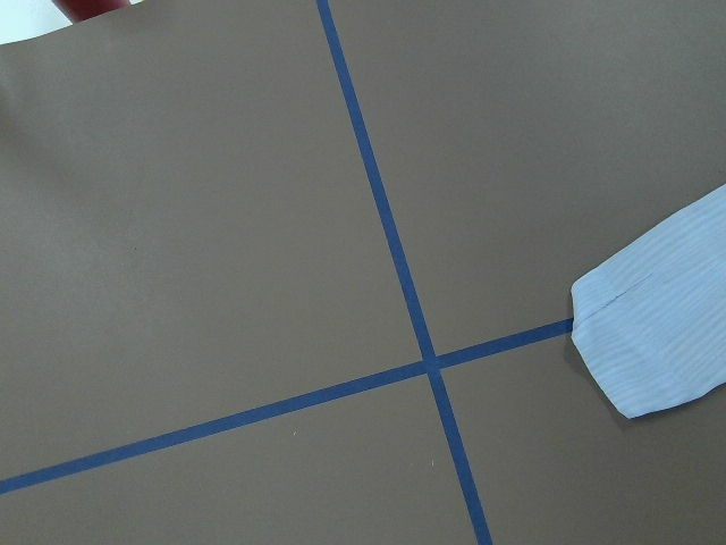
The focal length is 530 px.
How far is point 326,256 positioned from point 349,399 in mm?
113

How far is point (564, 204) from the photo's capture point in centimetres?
40.9

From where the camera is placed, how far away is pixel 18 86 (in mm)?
485

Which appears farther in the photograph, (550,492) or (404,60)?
(404,60)

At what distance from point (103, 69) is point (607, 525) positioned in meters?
0.552

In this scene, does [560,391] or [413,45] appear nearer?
[560,391]

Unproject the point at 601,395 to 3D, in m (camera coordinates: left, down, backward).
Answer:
(-0.171, 0.086, -0.378)

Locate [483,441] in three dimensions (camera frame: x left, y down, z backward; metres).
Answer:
(-0.086, 0.119, -0.379)

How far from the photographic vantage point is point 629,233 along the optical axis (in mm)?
400

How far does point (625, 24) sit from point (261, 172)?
32.7 cm

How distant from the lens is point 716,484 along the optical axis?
358 mm

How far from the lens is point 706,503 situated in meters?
0.356

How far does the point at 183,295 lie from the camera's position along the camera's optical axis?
0.425 metres

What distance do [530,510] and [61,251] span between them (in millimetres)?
421

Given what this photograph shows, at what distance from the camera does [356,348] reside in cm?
40.2

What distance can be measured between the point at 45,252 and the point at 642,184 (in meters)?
0.489

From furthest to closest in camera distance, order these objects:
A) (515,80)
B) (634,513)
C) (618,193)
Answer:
1. (515,80)
2. (618,193)
3. (634,513)

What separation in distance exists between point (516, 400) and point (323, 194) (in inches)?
8.58

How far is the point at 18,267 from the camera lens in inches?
17.56

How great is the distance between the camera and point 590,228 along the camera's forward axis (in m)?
0.404

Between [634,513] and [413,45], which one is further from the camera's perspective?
[413,45]

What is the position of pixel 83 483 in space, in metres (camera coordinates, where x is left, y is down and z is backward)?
(0.214, 0.159, -0.402)

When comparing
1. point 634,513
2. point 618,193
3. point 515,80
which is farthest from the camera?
point 515,80
